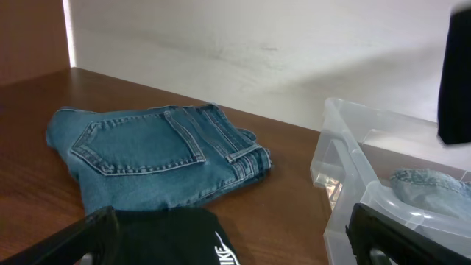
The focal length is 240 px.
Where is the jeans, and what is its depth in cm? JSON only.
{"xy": [156, 158], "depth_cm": 31.1}
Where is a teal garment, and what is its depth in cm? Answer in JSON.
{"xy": [427, 188], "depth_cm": 38.6}
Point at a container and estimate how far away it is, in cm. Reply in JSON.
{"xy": [375, 140], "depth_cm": 42.7}
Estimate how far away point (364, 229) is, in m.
0.085
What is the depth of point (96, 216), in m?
0.082
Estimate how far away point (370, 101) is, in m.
0.566
